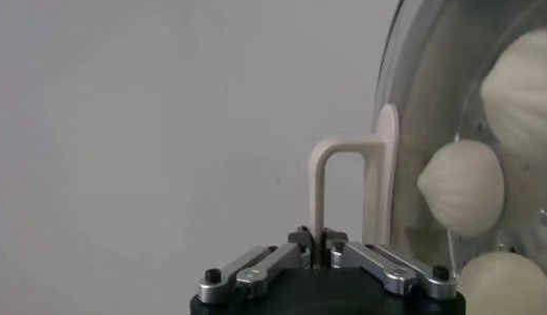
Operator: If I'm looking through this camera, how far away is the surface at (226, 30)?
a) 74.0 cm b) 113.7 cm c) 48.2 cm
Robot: c) 48.2 cm
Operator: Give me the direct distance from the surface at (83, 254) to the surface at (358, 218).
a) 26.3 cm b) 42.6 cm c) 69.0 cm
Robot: b) 42.6 cm
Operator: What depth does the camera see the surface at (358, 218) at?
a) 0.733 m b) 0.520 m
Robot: b) 0.520 m
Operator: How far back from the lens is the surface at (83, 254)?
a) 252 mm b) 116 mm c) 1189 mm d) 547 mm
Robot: d) 547 mm
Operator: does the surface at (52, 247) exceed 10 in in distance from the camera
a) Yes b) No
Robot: a) Yes
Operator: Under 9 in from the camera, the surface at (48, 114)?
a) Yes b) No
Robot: b) No
